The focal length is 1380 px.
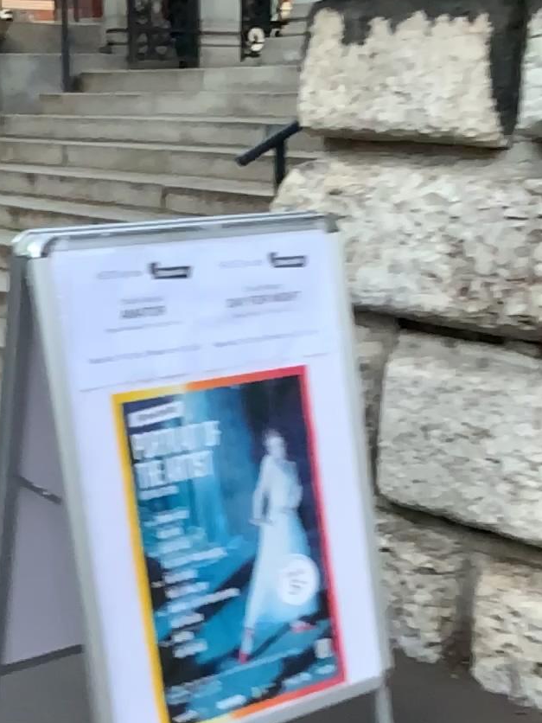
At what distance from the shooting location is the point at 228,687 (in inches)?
92.4

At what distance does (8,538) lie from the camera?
241 cm

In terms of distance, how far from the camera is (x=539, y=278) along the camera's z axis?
10.0ft

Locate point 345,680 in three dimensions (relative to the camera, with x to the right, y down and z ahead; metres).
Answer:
(0.14, 0.58, 2.47)

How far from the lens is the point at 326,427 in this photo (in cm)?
243

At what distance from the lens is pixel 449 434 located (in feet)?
10.8

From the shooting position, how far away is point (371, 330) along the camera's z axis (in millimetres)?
3493

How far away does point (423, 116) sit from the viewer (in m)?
3.31

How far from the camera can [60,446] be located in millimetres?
2154

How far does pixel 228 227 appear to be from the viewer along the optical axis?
2.42 metres

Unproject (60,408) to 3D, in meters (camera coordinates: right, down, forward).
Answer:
(-0.33, 0.07, 2.15)
